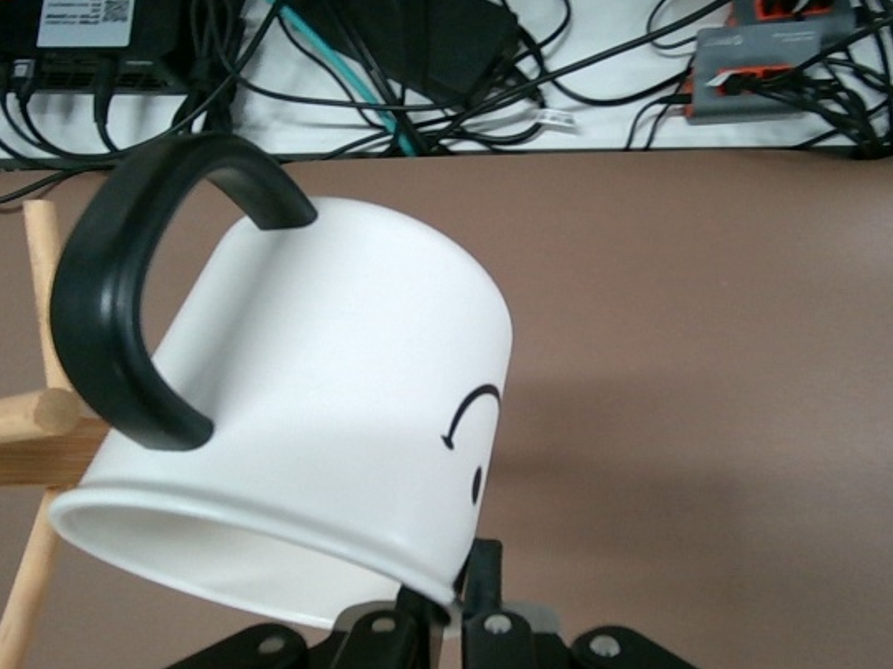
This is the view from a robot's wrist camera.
- the white smiley cup measured width (mm): 92
- the white smiley cup range from camera (mm): 120
